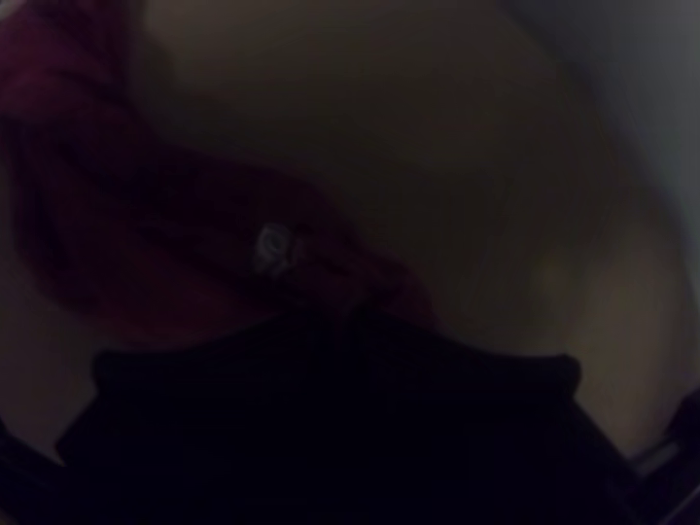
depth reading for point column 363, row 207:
17.6 centimetres
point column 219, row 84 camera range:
18.0 centimetres
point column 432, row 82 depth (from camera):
20.9 centimetres
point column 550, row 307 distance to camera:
18.4 centimetres
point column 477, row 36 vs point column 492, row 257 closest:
point column 492, row 257
